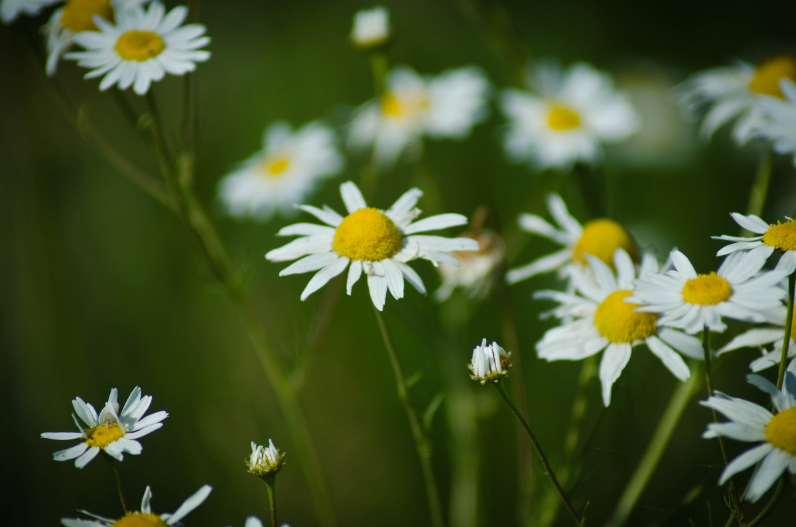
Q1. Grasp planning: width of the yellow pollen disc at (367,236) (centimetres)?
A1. Around 1.1 cm.

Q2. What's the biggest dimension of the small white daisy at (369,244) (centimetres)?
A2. Around 3.4 cm.

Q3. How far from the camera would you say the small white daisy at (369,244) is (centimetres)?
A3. Around 12.6 cm.

